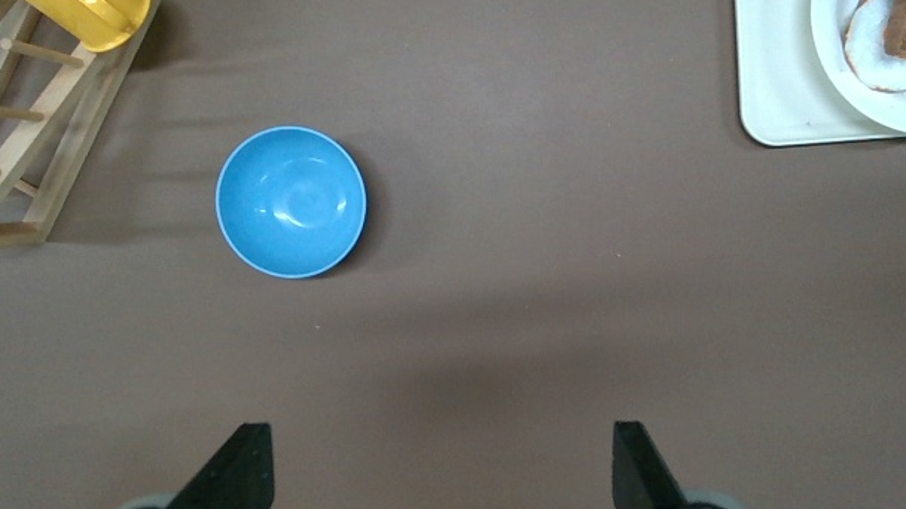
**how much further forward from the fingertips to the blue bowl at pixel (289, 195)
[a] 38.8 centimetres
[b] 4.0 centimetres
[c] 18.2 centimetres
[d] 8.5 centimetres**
a

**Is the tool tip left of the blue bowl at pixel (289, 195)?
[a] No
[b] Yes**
a

